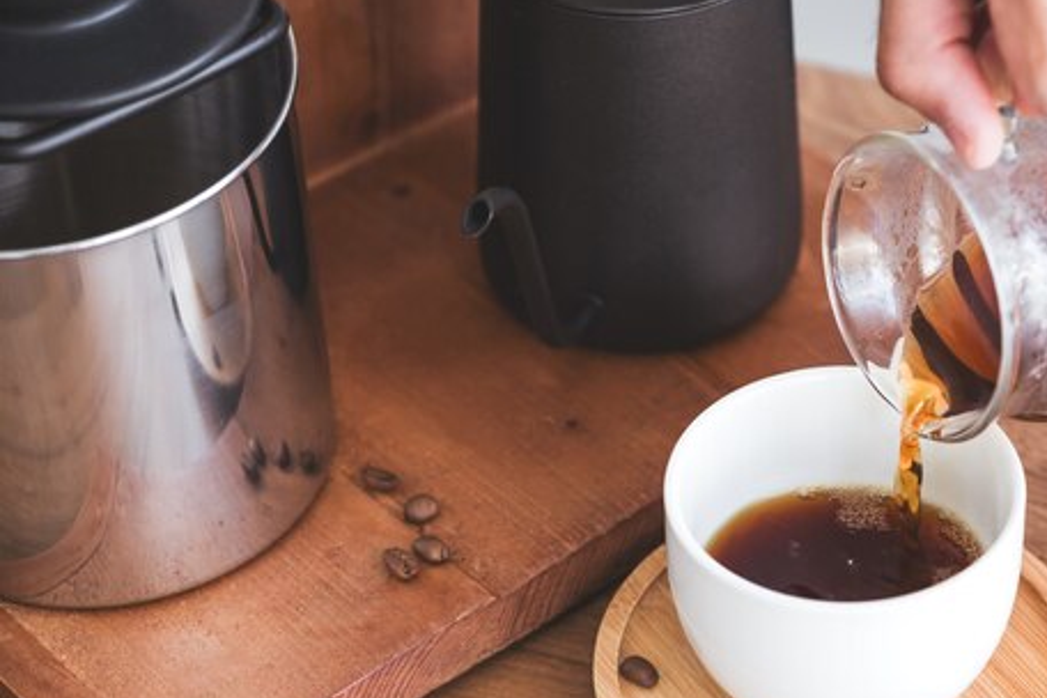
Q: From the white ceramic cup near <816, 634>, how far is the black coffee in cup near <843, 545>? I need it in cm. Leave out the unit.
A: 6.5
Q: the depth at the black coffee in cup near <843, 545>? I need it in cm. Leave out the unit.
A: 85.1
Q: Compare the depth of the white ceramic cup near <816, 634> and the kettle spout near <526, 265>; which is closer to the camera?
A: white ceramic cup
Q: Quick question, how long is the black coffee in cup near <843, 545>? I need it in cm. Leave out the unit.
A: 7.1
